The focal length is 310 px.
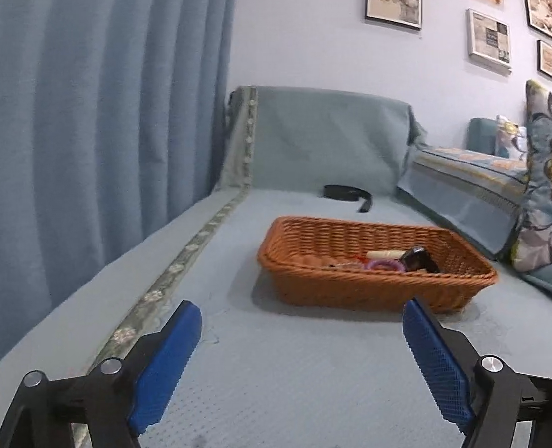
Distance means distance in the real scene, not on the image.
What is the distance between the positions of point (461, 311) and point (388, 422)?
21.5cm

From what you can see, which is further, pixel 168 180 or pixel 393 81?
pixel 393 81

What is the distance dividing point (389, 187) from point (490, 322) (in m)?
0.972

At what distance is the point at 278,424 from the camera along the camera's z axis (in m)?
0.187

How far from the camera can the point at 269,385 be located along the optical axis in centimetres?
22.6

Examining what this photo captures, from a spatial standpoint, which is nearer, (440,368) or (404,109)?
(440,368)

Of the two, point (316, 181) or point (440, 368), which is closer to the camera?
point (440, 368)

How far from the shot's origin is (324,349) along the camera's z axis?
273mm

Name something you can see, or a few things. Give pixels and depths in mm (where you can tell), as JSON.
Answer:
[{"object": "orange wicker basket", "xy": [328, 278], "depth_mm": 300}, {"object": "purple coil band", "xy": [384, 265]}, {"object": "black strap", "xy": [348, 194], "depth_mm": 1116}, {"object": "black watch", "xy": [420, 261], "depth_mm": 375}]

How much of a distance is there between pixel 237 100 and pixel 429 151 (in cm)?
84.8

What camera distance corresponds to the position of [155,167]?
764mm

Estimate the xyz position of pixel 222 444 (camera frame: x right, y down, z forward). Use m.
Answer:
(-0.040, 0.150, 0.166)

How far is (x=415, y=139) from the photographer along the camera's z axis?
1216 mm

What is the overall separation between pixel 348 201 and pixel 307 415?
914mm

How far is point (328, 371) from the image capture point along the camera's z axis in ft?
0.798

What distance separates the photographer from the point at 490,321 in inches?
11.76

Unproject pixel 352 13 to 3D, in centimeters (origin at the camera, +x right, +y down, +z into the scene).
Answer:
(35.6, -104.4, 120.7)

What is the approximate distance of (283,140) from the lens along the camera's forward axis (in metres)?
1.230
